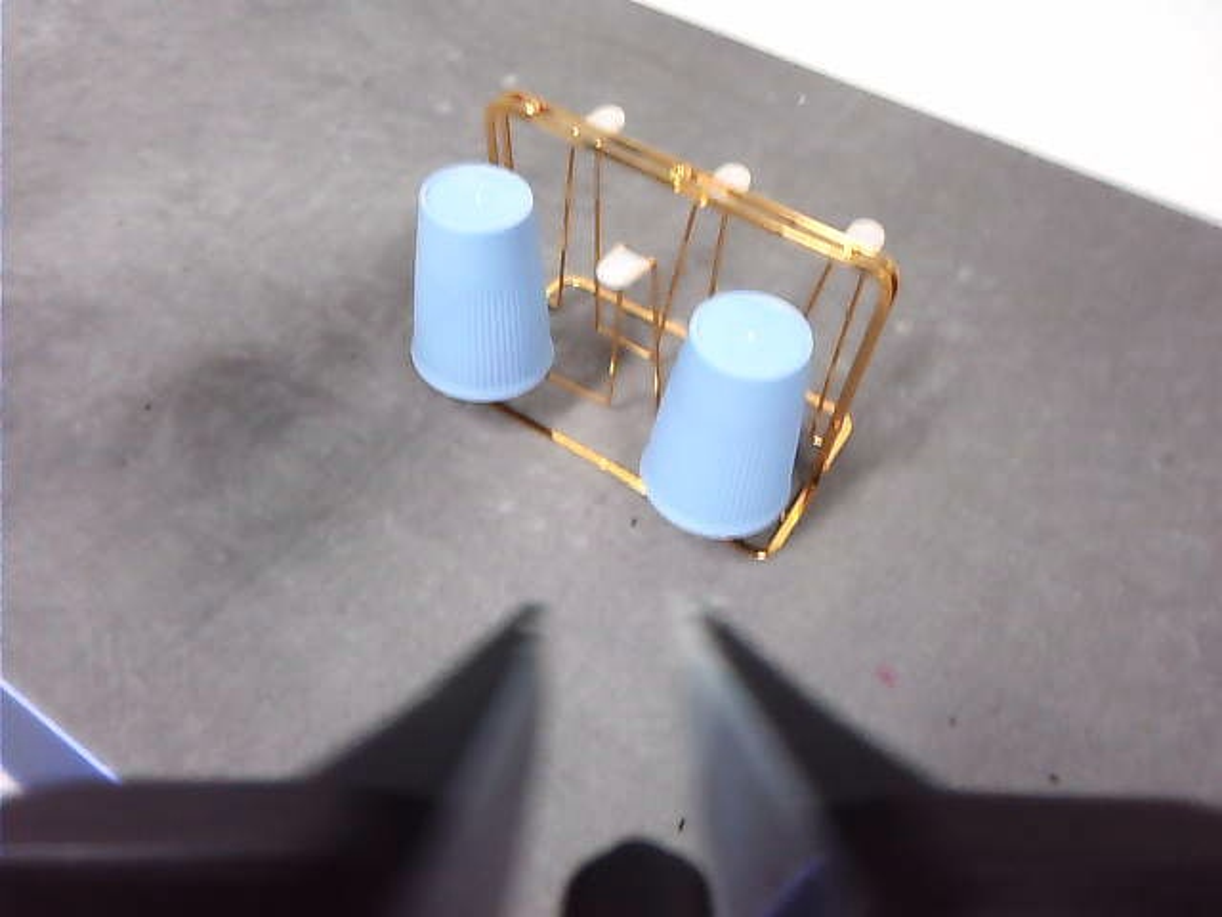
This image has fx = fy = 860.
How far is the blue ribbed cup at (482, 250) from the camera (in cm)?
44.3
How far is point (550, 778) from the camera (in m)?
0.407
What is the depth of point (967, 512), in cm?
51.2
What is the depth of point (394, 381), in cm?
54.0
